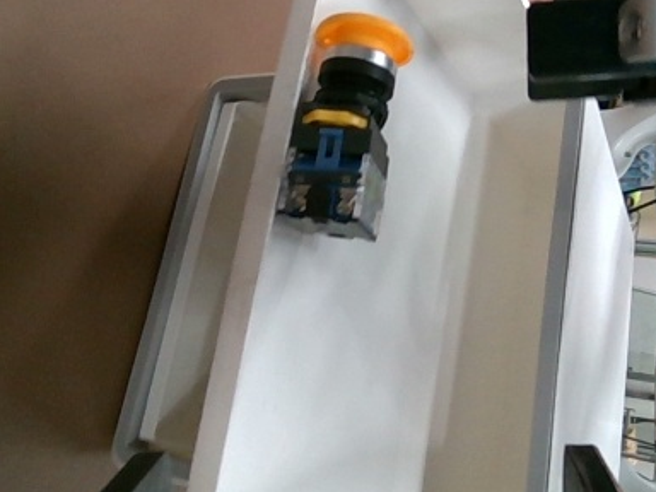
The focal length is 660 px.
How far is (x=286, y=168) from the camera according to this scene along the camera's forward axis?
0.26 meters

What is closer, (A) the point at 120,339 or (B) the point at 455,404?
(B) the point at 455,404

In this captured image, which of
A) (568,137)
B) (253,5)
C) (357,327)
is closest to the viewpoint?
(357,327)

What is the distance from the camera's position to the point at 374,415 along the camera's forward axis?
1.126ft

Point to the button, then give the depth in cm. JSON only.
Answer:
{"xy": [339, 128], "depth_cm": 26.0}

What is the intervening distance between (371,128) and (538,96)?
2.63 inches

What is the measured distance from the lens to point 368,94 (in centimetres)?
27.0

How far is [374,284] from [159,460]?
20.3cm

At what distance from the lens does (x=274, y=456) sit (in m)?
0.29

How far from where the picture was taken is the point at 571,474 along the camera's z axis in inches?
5.52

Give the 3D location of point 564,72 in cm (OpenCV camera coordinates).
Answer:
(8.0, -5.9, 21.5)

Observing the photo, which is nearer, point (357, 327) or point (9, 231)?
point (357, 327)

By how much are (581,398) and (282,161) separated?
0.840 ft

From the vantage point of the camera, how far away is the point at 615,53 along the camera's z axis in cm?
20.7

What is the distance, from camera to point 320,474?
12.14 inches

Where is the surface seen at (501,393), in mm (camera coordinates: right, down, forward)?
(97, 83, 365)

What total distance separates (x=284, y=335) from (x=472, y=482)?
0.15 metres

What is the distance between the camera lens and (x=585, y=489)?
0.13m
